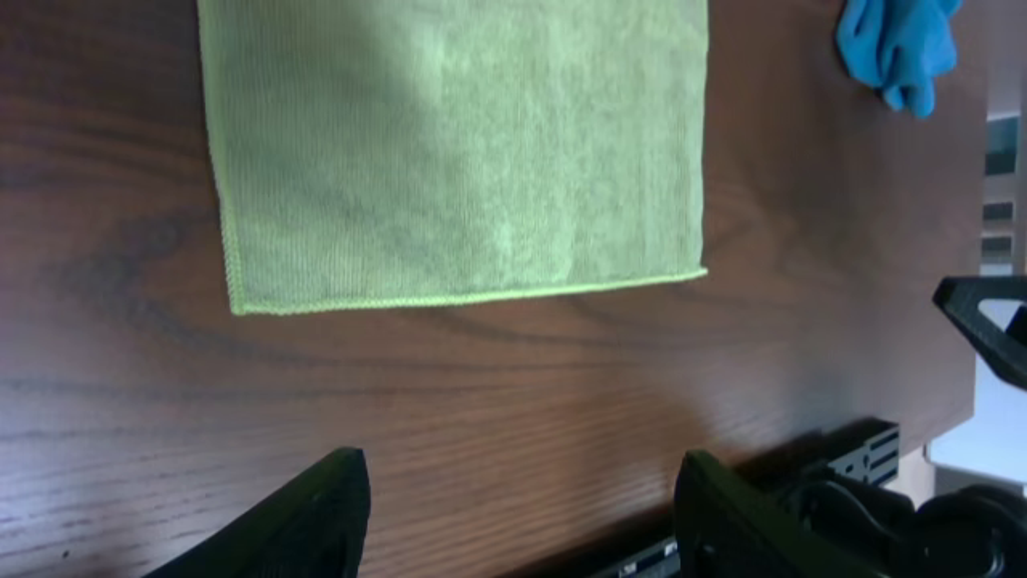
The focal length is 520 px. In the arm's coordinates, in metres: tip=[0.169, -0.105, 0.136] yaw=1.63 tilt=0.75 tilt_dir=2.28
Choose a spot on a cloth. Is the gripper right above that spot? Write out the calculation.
Cloth: pixel (458, 137)
Going straight down, the gripper lands at: (299, 360)
Error right in the picture ≈ 0.073 m
Error up in the picture ≈ 0.104 m
Picture right, in the arm's axes = (cos(yaw), sin(yaw)) = (cos(1.63), sin(1.63)) = (-0.059, 0.998)
Picture up, in the arm's axes = (-sin(yaw), cos(yaw)) = (-0.998, -0.059)
Move = error right · picture right + error up · picture up = 0.073 · (-0.059, 0.998) + 0.104 · (-0.998, -0.059) = (-0.108, 0.067) m
New position = tip + move = (0.169, -0.105) + (-0.108, 0.067) = (0.061, -0.038) m
Length of the move = √((-0.108)² + 0.067²) = 0.127 m
Lined up (within 0.02 m)? 0.127 ≥ 0.02, so no
